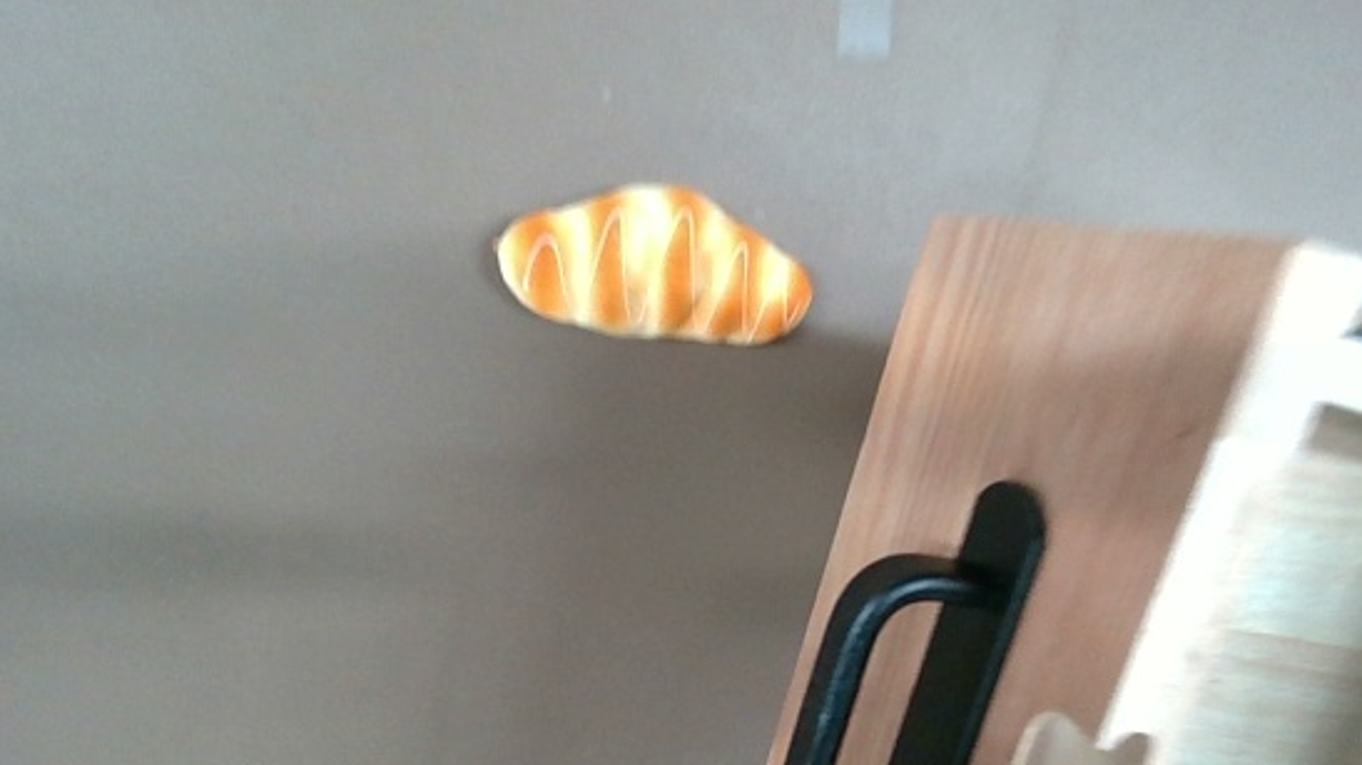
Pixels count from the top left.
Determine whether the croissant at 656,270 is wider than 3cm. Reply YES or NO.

YES

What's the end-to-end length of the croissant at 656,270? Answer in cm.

13.2cm

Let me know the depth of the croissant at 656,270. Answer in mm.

396mm

